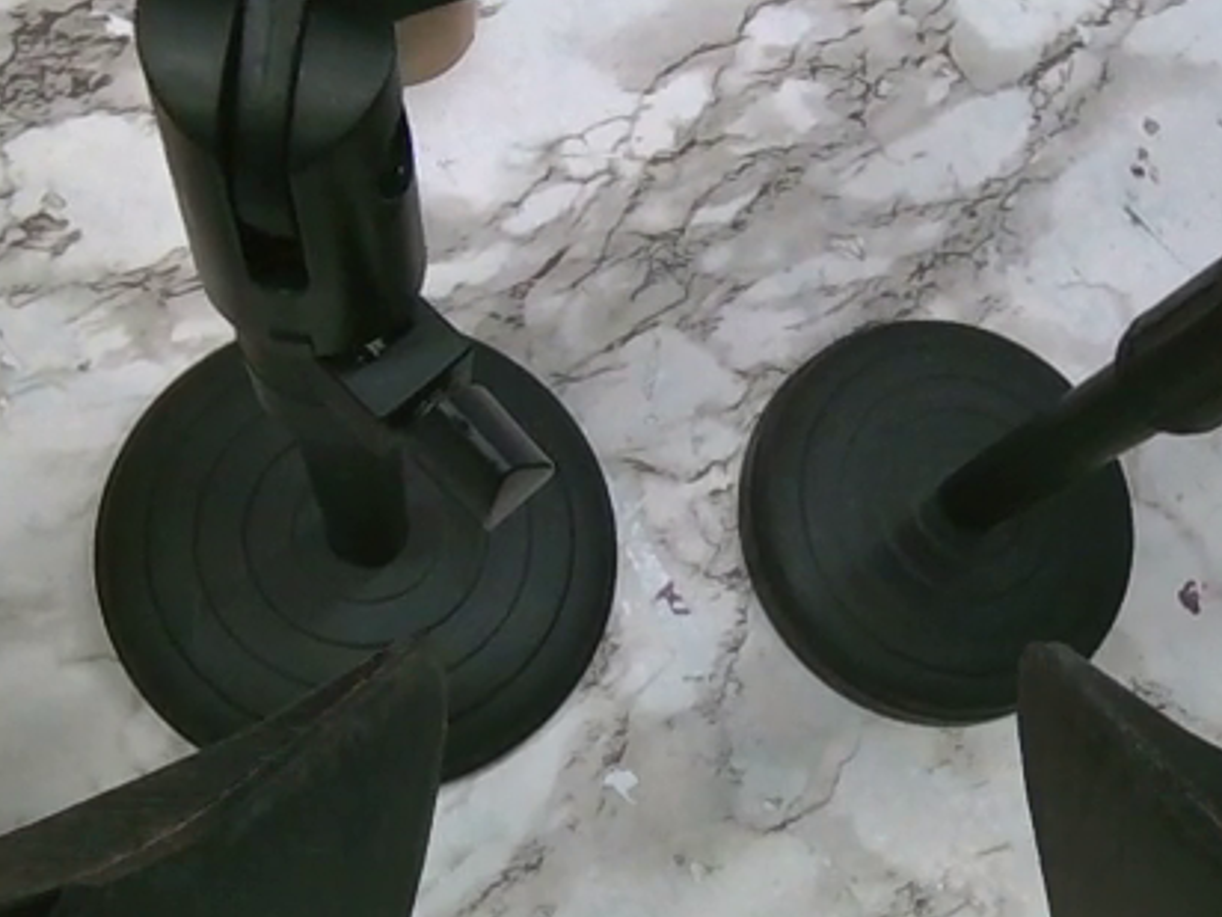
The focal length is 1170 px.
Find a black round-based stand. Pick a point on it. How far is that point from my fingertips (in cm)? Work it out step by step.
Where the fingertips would meet: pixel (731, 669), depth ≈ 14.9 cm
Black round-based stand: pixel (235, 612), depth ≈ 24.3 cm
Forward = object depth − fingertip depth = 24.3 − 14.9 = 9.4 cm
Right of the fingertips ≈ -10.9 cm
Down from the fingertips ≈ 0.0 cm
Distance = √(forward² + right² + down²) = √(9.4² + (-10.9)² + 0.0²) = 14.4 cm
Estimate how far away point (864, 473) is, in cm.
30.0
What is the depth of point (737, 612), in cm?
29.6
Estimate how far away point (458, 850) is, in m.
0.26
